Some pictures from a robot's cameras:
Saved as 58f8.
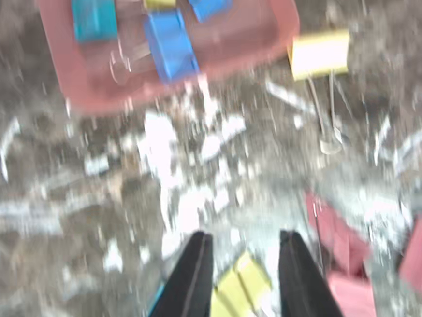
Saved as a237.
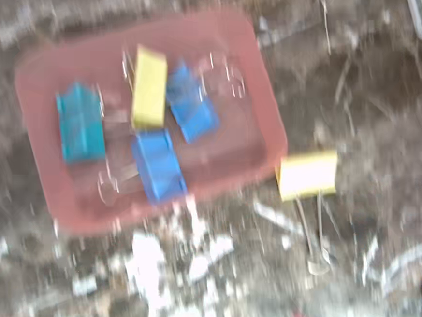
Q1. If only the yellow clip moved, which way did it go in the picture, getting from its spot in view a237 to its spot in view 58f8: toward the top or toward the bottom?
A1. toward the top

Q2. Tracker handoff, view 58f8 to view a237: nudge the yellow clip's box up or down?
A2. down

